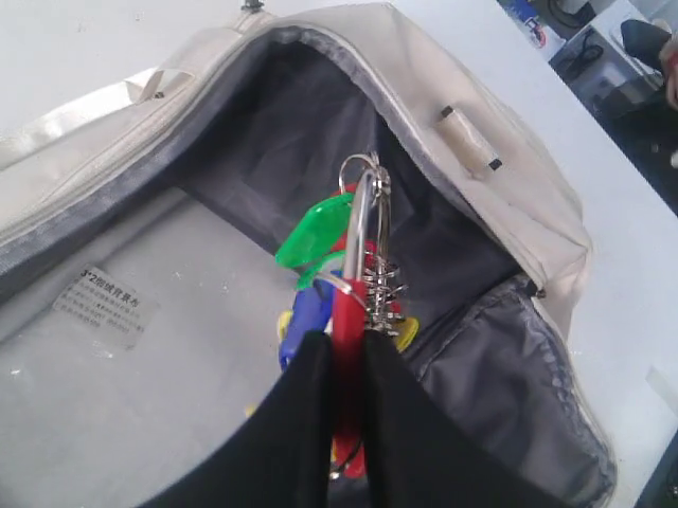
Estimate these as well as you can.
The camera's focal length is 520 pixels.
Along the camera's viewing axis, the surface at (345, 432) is 10.7 centimeters out.
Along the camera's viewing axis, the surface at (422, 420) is 8.0 centimeters out.
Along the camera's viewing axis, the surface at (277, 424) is 7.9 centimeters out.
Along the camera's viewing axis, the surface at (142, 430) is 29.4 centimeters out.
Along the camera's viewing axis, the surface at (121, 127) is 26.0 centimeters out.
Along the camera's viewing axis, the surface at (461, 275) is 33.0 centimeters out.
